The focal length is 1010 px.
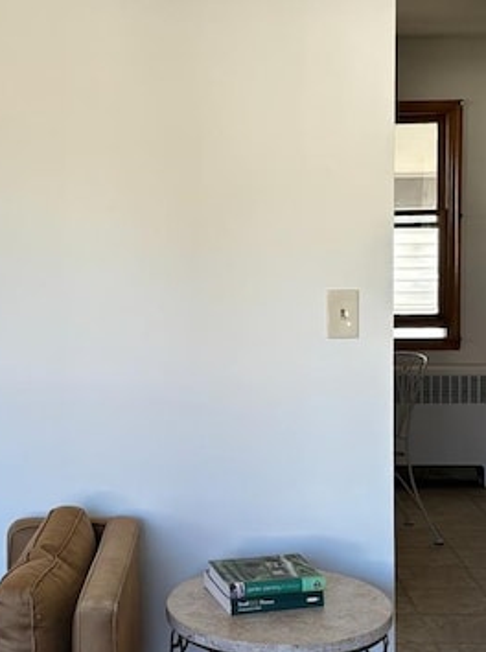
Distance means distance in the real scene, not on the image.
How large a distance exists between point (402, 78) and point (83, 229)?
145 inches

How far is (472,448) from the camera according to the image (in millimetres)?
5921

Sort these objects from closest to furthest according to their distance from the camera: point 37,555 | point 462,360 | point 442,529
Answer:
point 37,555, point 442,529, point 462,360

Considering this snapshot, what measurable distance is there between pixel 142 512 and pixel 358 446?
0.62 meters

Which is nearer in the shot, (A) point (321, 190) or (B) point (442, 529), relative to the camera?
(A) point (321, 190)

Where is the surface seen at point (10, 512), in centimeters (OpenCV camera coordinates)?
(-64, 51, 276)

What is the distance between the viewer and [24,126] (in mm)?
2682

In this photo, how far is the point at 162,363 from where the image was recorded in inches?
108

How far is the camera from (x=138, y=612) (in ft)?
8.63

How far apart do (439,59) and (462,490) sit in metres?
2.51

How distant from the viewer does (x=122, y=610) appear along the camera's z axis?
7.38 feet

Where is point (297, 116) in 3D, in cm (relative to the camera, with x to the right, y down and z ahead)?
(14, -56, 271)

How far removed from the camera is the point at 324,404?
2767 mm

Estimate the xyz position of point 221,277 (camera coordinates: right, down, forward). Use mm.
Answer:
(-59, -133, 2728)

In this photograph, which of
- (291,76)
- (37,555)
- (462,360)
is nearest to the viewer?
(37,555)

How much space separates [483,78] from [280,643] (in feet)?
14.8

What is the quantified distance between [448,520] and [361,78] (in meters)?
3.16

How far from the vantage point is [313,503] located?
2790 mm

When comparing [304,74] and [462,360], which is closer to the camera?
[304,74]

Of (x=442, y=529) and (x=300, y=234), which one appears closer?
(x=300, y=234)

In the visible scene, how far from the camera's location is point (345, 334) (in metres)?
2.75

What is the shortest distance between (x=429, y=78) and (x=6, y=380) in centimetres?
396

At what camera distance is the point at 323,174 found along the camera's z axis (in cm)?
272
